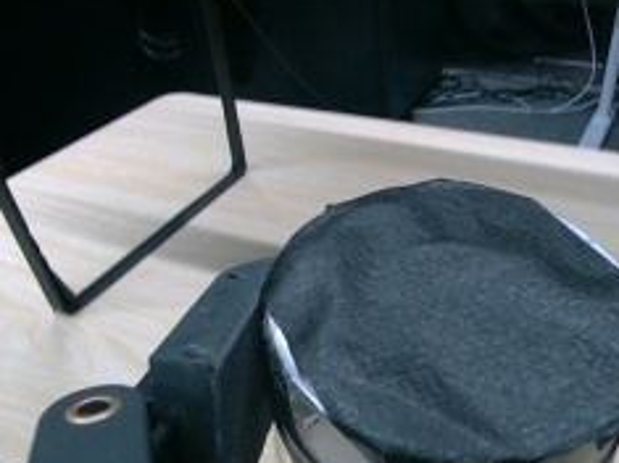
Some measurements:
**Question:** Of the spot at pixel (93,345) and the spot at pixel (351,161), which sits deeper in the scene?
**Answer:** The spot at pixel (351,161)

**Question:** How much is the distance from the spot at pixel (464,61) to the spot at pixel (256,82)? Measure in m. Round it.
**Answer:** 0.9 m

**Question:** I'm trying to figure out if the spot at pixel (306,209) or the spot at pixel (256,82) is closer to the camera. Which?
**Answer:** The spot at pixel (306,209)

